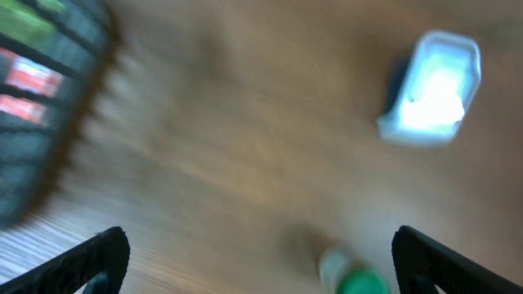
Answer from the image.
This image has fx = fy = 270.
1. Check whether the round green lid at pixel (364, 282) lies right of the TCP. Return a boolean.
True
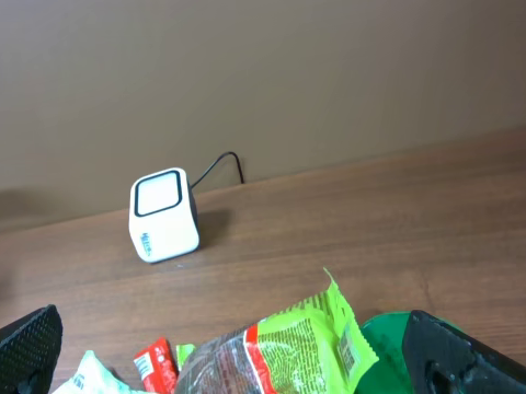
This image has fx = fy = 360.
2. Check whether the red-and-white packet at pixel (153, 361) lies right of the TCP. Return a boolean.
False
